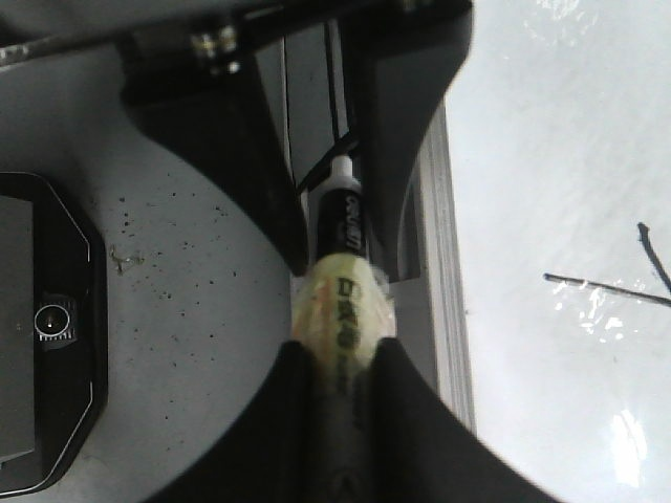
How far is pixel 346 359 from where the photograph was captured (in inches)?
4.25

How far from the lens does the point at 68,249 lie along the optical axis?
34.62 inches

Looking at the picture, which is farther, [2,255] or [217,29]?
[2,255]

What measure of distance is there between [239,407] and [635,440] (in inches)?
35.40

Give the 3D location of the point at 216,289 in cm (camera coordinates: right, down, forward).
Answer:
(-25.3, 10.1, 105.6)

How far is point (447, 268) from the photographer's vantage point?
0.286 meters

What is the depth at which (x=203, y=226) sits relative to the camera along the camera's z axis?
1.070 meters

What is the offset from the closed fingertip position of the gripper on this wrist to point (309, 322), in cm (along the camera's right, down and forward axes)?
(-0.8, -1.3, 0.2)

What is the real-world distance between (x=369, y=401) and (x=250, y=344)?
1001mm

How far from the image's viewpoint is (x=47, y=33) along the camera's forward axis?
0.275 feet

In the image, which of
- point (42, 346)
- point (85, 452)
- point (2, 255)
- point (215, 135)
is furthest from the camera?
point (85, 452)

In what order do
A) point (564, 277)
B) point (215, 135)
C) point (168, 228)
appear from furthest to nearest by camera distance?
point (168, 228), point (564, 277), point (215, 135)

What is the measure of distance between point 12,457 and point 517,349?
0.713 meters

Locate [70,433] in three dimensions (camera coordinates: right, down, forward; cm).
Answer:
(-43.1, 30.9, 83.0)

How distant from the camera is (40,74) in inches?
40.27

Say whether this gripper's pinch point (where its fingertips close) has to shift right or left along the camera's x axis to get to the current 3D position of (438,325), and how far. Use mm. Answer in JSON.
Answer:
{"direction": "right", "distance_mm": 54}

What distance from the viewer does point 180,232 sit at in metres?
1.053

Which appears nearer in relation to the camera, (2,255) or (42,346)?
(2,255)

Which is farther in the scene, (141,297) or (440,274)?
(141,297)

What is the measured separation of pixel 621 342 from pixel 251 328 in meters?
0.894

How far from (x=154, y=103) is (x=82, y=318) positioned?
2.884ft

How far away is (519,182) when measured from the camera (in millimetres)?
274

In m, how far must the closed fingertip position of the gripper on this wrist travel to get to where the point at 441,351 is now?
0.177

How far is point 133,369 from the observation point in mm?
977

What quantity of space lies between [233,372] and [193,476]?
3.349ft

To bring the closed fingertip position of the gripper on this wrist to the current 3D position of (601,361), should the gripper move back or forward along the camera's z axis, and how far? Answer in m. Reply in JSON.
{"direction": "forward", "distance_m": 0.128}

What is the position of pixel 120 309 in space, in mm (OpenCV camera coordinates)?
(-420, 132, 988)
